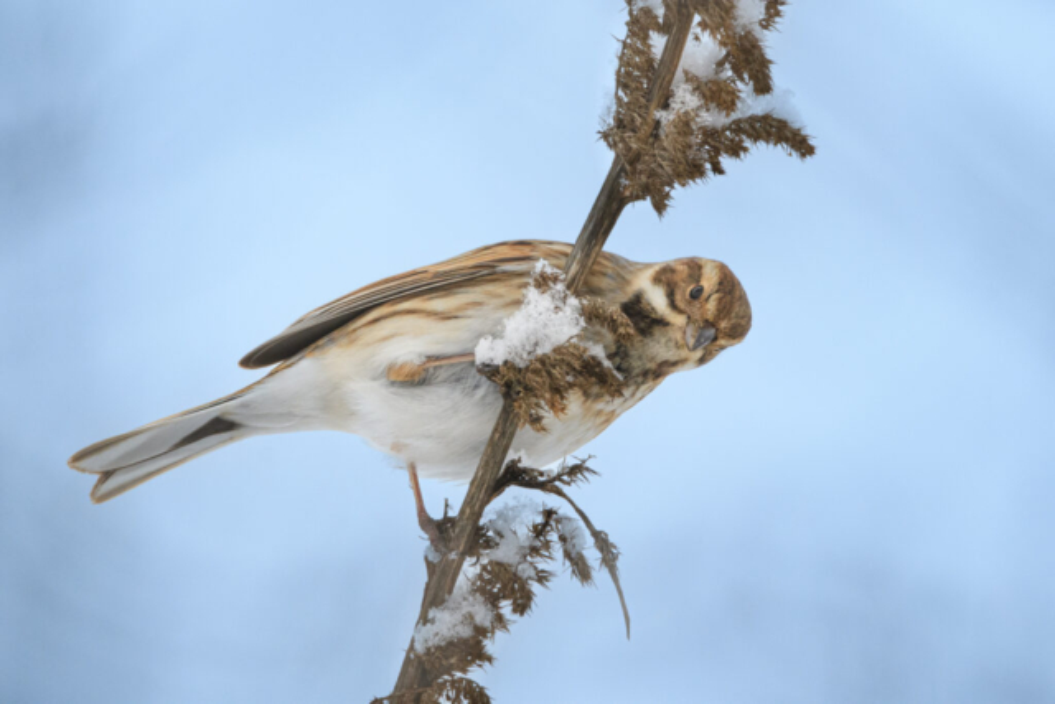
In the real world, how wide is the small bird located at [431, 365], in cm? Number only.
4.5
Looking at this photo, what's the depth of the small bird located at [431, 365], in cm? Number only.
27.4
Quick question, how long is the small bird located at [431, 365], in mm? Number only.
145
